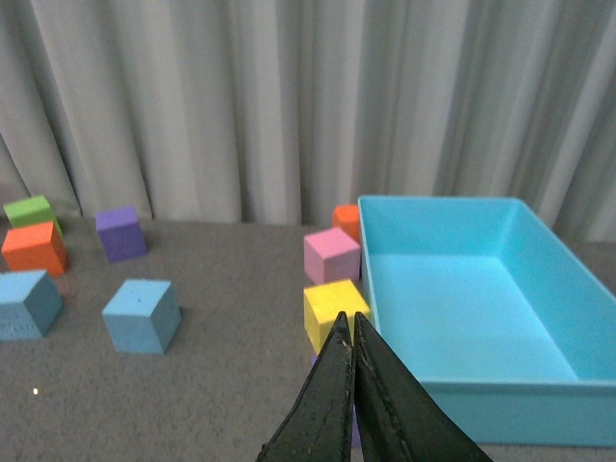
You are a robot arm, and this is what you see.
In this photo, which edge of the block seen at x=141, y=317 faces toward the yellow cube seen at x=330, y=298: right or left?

right

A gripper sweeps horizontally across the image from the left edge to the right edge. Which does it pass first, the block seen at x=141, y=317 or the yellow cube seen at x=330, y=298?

the block

